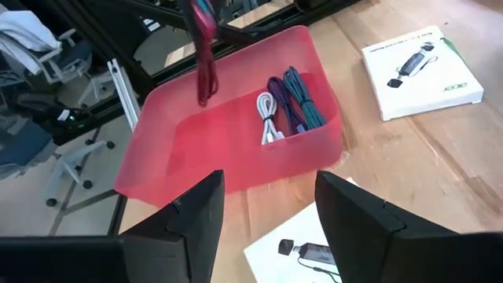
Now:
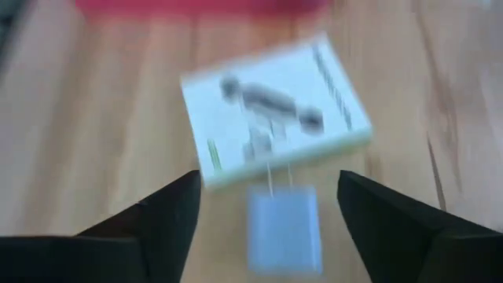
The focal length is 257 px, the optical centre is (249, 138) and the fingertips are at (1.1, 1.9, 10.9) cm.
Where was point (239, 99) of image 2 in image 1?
[294, 250]
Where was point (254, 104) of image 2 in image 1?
[310, 252]
